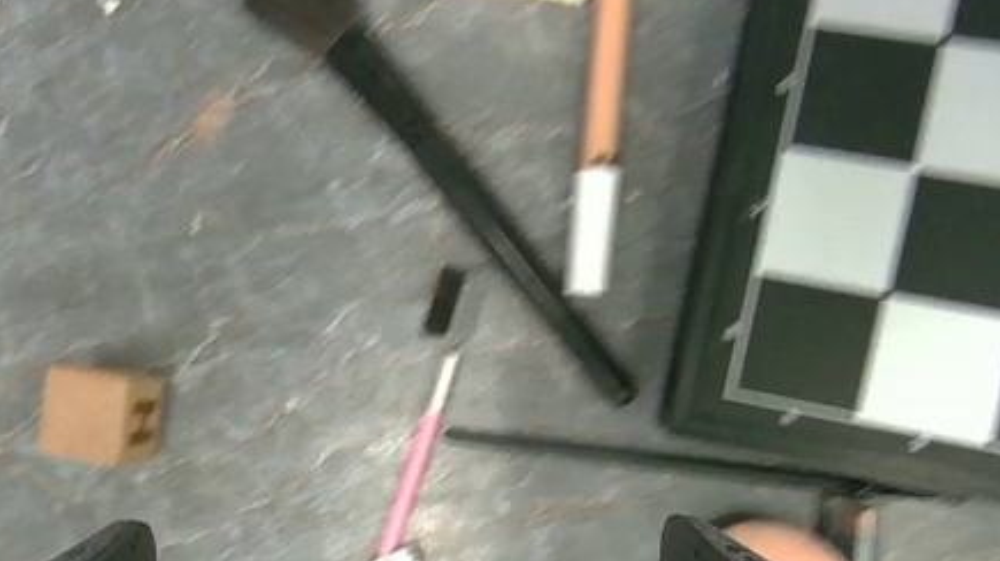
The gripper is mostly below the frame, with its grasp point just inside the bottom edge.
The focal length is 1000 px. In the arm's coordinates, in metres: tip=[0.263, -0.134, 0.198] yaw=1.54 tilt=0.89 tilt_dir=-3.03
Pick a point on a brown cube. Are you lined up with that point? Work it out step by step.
Brown cube: at (102, 419)
Where the gripper would land, going straight down: (508, 473)
Offset right in the picture ≈ -0.131 m
Offset up in the picture ≈ 0.019 m
Picture right, in the arm's axes = (cos(yaw), sin(yaw)) = (cos(1.54), sin(1.54)) = (0.031, 1.000)
Picture up, in the arm's axes = (-sin(yaw), cos(yaw)) = (-1.000, 0.031)
Move = offset right · picture right + offset up · picture up = -0.131 · (0.031, 1.000) + 0.019 · (-1.000, 0.031) = (-0.023, -0.130) m
New position = tip + move = (0.263, -0.134) + (-0.023, -0.130) = (0.240, -0.264) m
Distance to move = √((-0.023)² + (-0.130)²) = 0.132 m
Lined up (within 0.02 m)? 0.132 ≥ 0.02, so no
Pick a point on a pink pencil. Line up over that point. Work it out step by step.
Pink pencil: at (410, 497)
Where the gripper would land, going straight down: (508, 473)
Offset right in the picture ≈ -0.033 m
Offset up in the picture ≈ -0.008 m
Picture right, in the arm's axes = (cos(yaw), sin(yaw)) = (cos(1.54), sin(1.54)) = (0.031, 1.000)
Picture up, in the arm's axes = (-sin(yaw), cos(yaw)) = (-1.000, 0.031)
Move = offset right · picture right + offset up · picture up = -0.033 · (0.031, 1.000) + (-0.008) · (-1.000, 0.031) = (0.007, -0.033) m
New position = tip + move = (0.263, -0.134) + (0.007, -0.033) = (0.270, -0.167) m
Distance to move = √(0.007² + (-0.033)²) = 0.034 m
Already lined up (within 0.02 m)? 0.034 ≥ 0.02, so no
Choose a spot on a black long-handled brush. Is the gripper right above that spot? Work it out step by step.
Black long-handled brush: at (440, 141)
Where the gripper would land, going straight down: (508, 473)
Offset right in the picture ≈ -0.019 m
Offset up in the picture ≈ 0.108 m
Picture right, in the arm's axes = (cos(yaw), sin(yaw)) = (cos(1.54), sin(1.54)) = (0.031, 1.000)
Picture up, in the arm's axes = (-sin(yaw), cos(yaw)) = (-1.000, 0.031)
Move = offset right · picture right + offset up · picture up = -0.019 · (0.031, 1.000) + 0.108 · (-1.000, 0.031) = (-0.109, -0.016) m
New position = tip + move = (0.263, -0.134) + (-0.109, -0.016) = (0.154, -0.150) m
Distance to move = √((-0.109)² + (-0.016)²) = 0.110 m
Lined up (within 0.02 m)? 0.110 ≥ 0.02, so no
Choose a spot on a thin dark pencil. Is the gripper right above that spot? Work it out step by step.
Thin dark pencil: at (644, 458)
Where the gripper would land, going straight down: (508, 473)
Offset right in the picture ≈ 0.045 m
Offset up in the picture ≈ 0.005 m
Picture right, in the arm's axes = (cos(yaw), sin(yaw)) = (cos(1.54), sin(1.54)) = (0.031, 1.000)
Picture up, in the arm's axes = (-sin(yaw), cos(yaw)) = (-1.000, 0.031)
Move = offset right · picture right + offset up · picture up = 0.045 · (0.031, 1.000) + 0.005 · (-1.000, 0.031) = (-0.004, 0.045) m
New position = tip + move = (0.263, -0.134) + (-0.004, 0.045) = (0.259, -0.089) m
Distance to move = √((-0.004)² + 0.045²) = 0.045 m
Lined up (within 0.02 m)? 0.045 ≥ 0.02, so no
